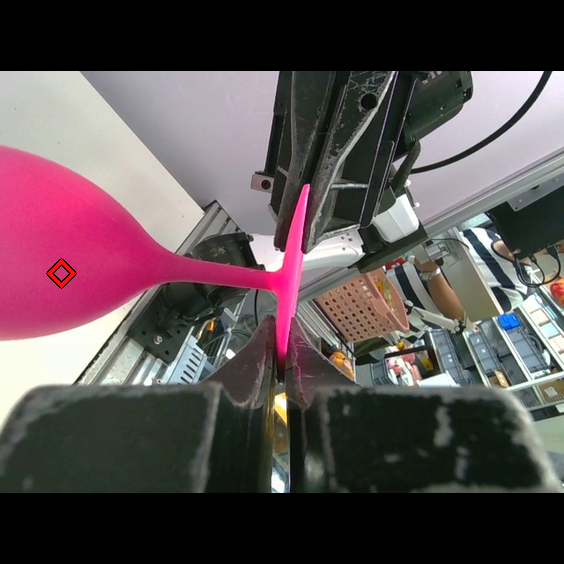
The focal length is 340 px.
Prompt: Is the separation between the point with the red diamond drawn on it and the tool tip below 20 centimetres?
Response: Yes

